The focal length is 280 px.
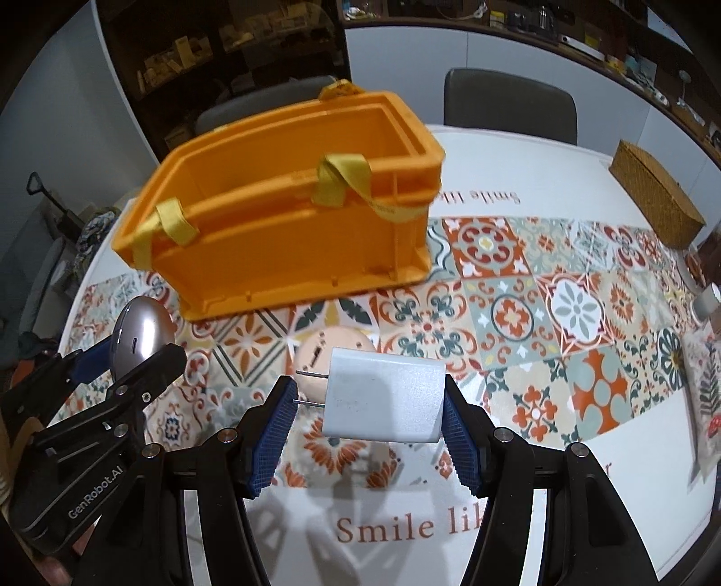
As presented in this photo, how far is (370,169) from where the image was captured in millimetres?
158

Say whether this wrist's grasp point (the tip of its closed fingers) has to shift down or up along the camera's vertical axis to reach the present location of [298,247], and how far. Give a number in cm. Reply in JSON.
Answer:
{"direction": "up", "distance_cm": 9.0}

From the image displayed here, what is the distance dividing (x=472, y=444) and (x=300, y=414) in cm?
19.2

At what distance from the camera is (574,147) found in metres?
0.45

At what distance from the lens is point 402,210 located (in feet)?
0.60

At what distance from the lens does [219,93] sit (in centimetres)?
104.6

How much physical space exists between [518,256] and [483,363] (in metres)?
0.15

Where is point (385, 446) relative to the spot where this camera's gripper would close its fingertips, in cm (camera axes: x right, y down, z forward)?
(1.7, 7.7, 8.3)

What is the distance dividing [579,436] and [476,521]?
128 mm

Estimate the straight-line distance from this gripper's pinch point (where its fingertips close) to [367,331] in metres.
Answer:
0.14

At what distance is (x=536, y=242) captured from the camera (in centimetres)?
30.5

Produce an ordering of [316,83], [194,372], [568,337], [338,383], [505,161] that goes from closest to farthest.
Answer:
[338,383], [568,337], [194,372], [505,161], [316,83]

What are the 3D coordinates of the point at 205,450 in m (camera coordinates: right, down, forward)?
(-0.046, 0.040, 0.063)

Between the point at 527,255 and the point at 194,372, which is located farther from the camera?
the point at 527,255

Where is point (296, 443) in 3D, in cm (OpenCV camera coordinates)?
(-6.0, 11.6, 21.9)

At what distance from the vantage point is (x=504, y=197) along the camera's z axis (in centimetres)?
35.1

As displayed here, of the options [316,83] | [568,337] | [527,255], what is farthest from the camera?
[316,83]

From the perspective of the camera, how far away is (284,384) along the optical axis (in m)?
0.10

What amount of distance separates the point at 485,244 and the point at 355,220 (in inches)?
7.29

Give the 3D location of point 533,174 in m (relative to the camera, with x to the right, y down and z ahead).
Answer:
(0.299, -0.242, 0.384)

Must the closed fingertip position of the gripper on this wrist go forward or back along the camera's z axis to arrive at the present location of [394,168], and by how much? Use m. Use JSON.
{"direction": "forward", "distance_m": 0.032}

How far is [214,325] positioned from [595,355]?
0.43 metres

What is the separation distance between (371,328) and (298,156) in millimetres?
233

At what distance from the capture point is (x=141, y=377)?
0.321 ft

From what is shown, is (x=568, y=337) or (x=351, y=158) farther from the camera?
(x=568, y=337)

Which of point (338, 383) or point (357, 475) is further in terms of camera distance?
point (357, 475)

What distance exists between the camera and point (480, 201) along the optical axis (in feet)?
1.14
